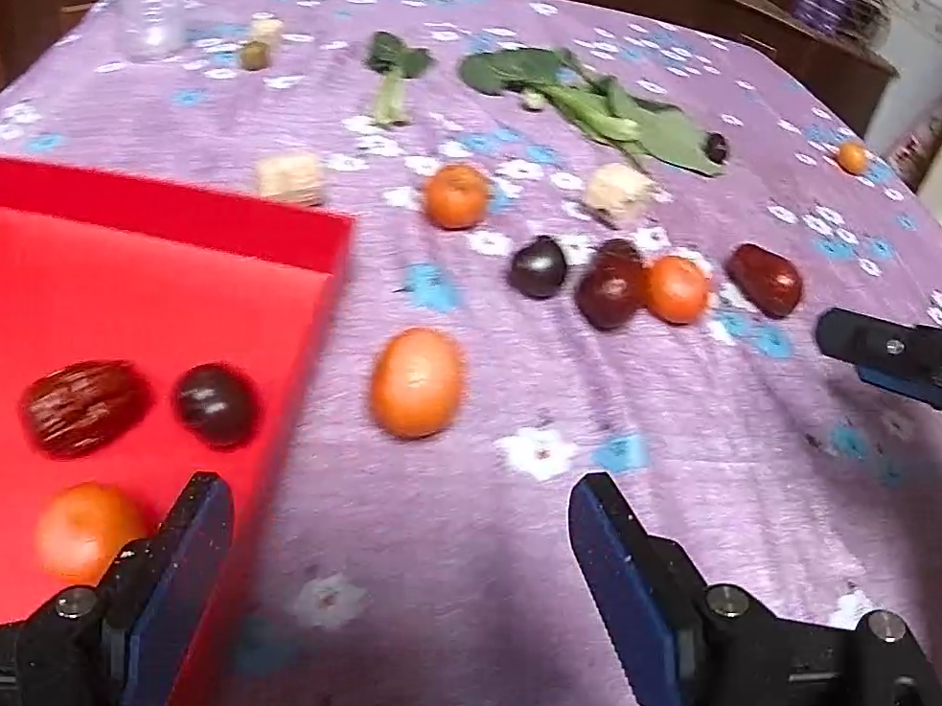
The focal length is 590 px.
1. Someone behind the camera is looking at the wrinkled date at x=83, y=406. Which way should they turn their head to see the orange at x=416, y=381, left or right?
Right
2. If a sideways scanning beam hits the dark plum at x=215, y=403 after the orange at x=416, y=381, is it travelling toward the right or left?
Left
3. To centre the wrinkled date at x=83, y=406 by trimming the frame, which side should I trim, right or left?
Right
